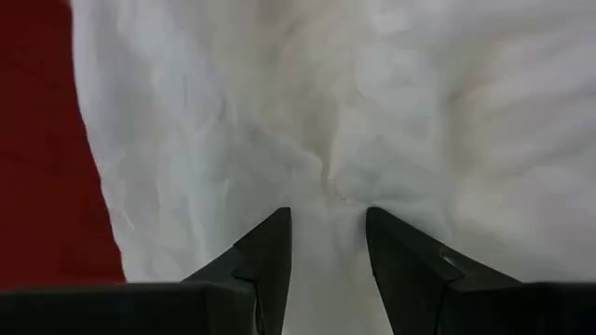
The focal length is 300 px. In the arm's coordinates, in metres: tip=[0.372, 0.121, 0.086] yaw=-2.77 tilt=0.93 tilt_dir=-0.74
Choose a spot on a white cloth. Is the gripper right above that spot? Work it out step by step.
White cloth: pixel (328, 107)
Spot straight below the gripper: (332, 225)
Error right in the image ≈ 0.009 m
Error up in the image ≈ 0.037 m
Image right, in the arm's axes = (cos(yaw), sin(yaw)) = (cos(-2.77), sin(-2.77)) = (-0.932, -0.363)
Image up, in the arm's axes = (-sin(yaw), cos(yaw)) = (0.363, -0.932)
Move = error right × image right + error up × image up = 0.009 × (-0.932, -0.363) + 0.037 × (0.363, -0.932) = (0.005, -0.038) m
Goal = tip + move = (0.372, 0.121) + (0.005, -0.038) = (0.377, 0.083) m
Distance to move = √(0.005² + (-0.038)²) = 0.038 m
Lined up (within 0.02 m)? 0.038 ≥ 0.02, so no
